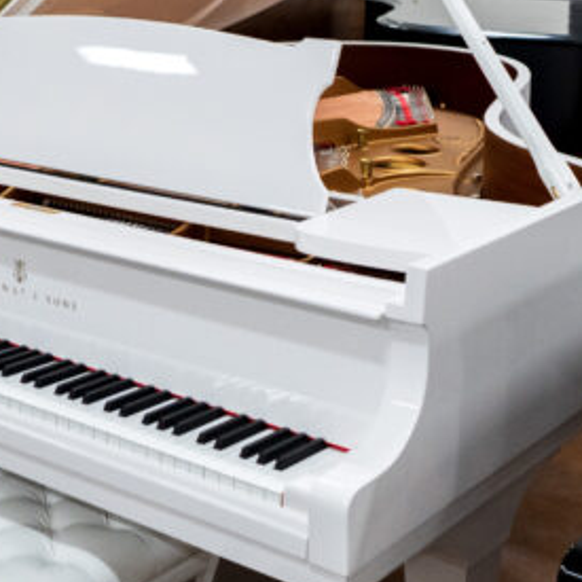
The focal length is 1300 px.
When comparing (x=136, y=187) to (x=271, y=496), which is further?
(x=136, y=187)

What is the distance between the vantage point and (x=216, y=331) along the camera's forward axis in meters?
1.71

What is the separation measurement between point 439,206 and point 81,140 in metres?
0.58

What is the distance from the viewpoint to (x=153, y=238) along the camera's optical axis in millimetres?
1789

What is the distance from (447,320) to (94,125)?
2.33ft

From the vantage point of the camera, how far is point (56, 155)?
201 cm

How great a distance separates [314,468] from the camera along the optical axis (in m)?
1.59

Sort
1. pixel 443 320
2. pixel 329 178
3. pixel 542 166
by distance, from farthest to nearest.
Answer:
1. pixel 329 178
2. pixel 542 166
3. pixel 443 320

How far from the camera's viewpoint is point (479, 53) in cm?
190

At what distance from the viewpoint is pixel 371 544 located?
1.51 m

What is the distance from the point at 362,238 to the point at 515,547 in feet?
4.53

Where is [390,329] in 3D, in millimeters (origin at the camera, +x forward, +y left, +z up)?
(1542, -115, -44)

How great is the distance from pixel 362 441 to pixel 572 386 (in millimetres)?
401

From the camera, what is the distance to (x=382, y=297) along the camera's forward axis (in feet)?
5.10

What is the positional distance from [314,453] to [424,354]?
0.20 metres

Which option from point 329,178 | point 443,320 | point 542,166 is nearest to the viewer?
point 443,320

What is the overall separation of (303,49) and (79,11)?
0.81 m

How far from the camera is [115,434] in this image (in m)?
1.68

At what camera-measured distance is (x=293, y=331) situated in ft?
5.37

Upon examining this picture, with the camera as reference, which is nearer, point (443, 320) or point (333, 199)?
point (443, 320)

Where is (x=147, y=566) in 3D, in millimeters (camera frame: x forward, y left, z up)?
(1759, 194, -369)

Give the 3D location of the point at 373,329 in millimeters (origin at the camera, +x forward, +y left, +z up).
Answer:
(1565, -97, -45)

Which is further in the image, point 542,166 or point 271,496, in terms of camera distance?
point 542,166
